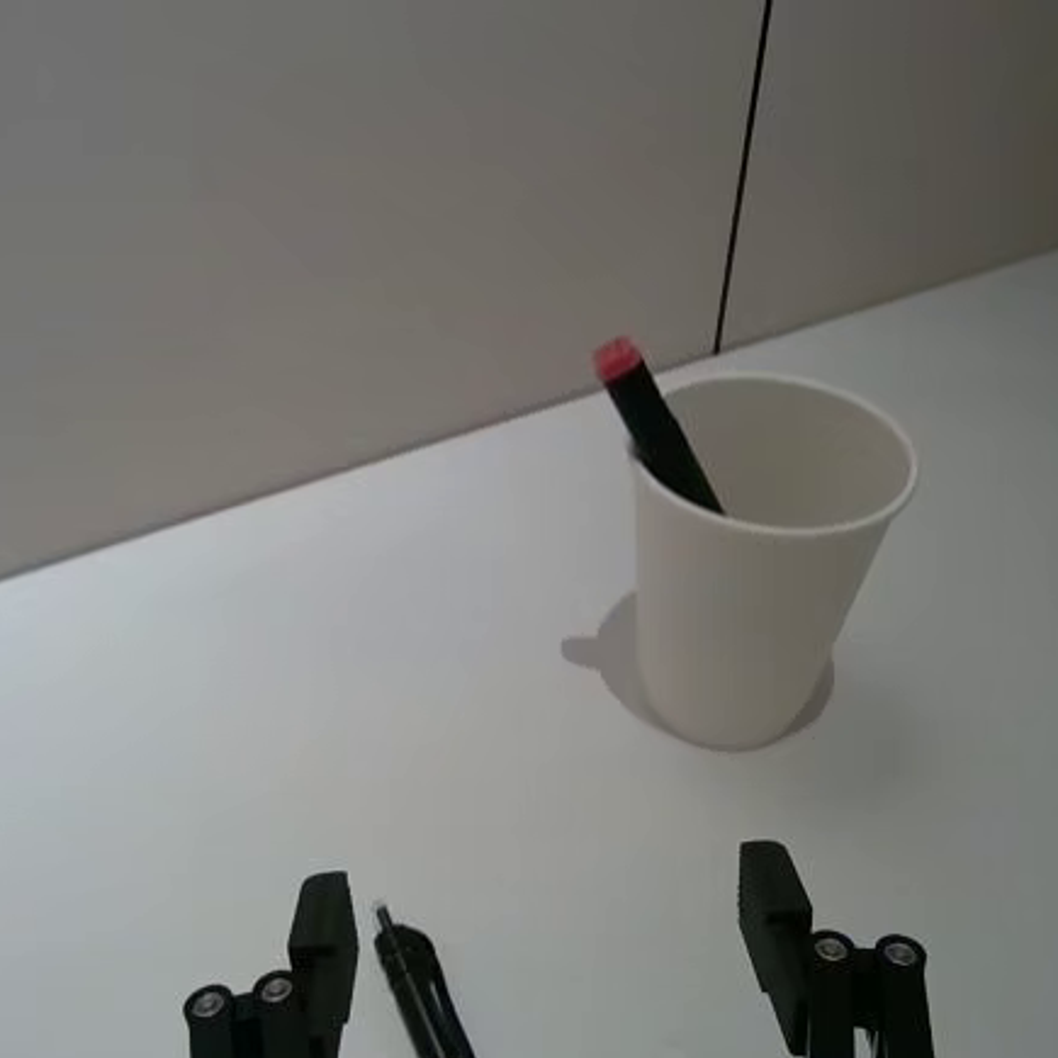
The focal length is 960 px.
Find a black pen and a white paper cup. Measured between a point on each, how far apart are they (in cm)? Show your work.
Black pen: at (409, 959), depth: about 27.5 cm
White paper cup: at (750, 589), depth: about 27.6 cm
Difference in the image plane: about 14.5 cm
Depth difference = 27.6 - 27.5 = 0.1 cm
Total distance = sqrt(difference in the image plane^2 + depth difference^2) = sqrt(14.5^2 + 0.1^2) = 14.5 cm
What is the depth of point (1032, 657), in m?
0.381
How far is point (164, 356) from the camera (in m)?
0.386
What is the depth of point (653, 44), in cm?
41.5
